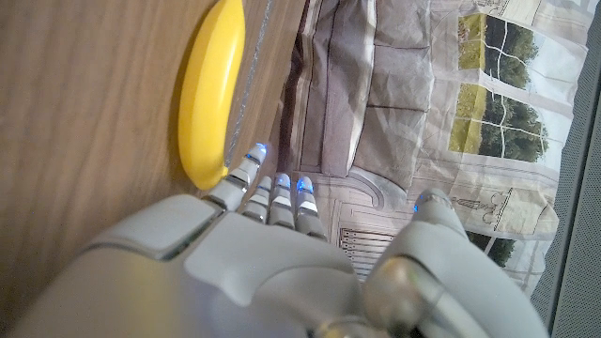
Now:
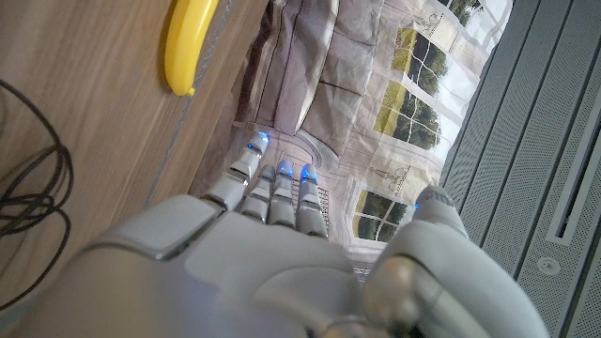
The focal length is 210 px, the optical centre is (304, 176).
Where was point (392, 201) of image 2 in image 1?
[491, 237]
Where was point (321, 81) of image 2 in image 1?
[370, 105]
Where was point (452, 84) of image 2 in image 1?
[547, 67]
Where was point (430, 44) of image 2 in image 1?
[507, 24]
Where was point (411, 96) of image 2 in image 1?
[495, 96]
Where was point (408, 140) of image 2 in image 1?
[502, 154]
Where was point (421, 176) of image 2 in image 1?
[530, 198]
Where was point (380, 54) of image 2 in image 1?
[440, 56]
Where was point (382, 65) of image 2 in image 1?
[446, 68]
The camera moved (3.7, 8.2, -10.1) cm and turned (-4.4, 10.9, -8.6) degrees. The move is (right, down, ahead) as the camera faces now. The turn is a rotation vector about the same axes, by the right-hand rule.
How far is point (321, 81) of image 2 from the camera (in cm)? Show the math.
Same point in image 1: (370, 105)
Lens distortion: small, but non-square pixels can throw off triangulation
Depth ~ 65.9 cm
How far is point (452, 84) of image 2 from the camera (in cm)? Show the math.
Same point in image 1: (547, 67)
Lens distortion: small, but non-square pixels can throw off triangulation
Depth ~ 79.1 cm
